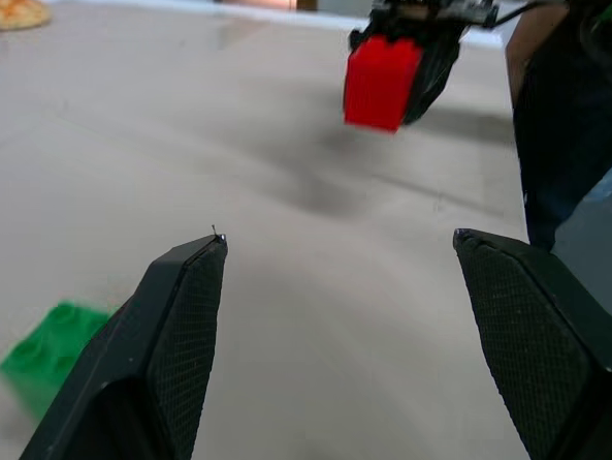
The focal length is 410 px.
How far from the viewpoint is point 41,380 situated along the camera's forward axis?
127 millimetres

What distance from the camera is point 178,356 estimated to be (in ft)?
0.220

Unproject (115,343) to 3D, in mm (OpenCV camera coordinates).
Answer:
(-29, 17, 61)

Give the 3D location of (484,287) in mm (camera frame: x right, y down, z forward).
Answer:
(39, 12, 88)

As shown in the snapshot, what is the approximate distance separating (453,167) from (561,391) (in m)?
0.267

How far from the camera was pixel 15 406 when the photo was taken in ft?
0.512

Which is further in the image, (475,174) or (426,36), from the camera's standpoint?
(475,174)

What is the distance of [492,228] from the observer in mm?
253

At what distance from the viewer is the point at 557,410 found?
0.207 ft

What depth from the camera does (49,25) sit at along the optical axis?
592 millimetres

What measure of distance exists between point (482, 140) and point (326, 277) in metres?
0.219

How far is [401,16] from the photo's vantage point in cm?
23.7

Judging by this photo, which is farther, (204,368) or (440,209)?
(440,209)

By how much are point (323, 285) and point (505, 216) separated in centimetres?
14.0

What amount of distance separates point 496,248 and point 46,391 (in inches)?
5.44

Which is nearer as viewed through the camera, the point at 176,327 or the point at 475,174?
the point at 176,327

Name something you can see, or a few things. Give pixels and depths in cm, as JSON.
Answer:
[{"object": "green cube", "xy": [49, 355], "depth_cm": 13.3}]

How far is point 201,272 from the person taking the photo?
0.082m
